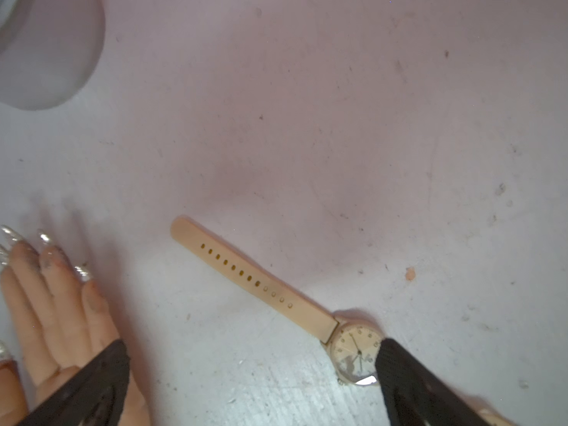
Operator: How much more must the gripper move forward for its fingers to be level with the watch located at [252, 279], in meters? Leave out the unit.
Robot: 0.058
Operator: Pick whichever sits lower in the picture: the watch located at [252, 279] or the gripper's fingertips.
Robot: the gripper's fingertips
